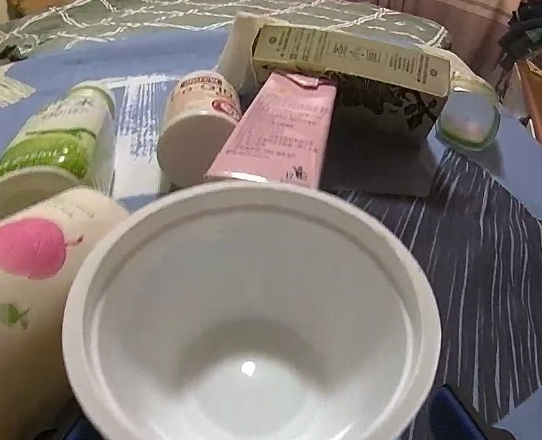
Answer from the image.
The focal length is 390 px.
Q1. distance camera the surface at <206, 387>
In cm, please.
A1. Close to 10.5 cm.

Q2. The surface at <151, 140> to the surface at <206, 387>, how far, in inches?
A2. Just about 7.4 in.

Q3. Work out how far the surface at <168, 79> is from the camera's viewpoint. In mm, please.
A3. 338 mm from the camera.

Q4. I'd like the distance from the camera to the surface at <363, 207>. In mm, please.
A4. It's about 200 mm away.

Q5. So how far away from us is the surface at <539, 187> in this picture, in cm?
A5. I'd say 24.5 cm.

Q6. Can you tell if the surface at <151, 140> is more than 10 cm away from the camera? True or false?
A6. true

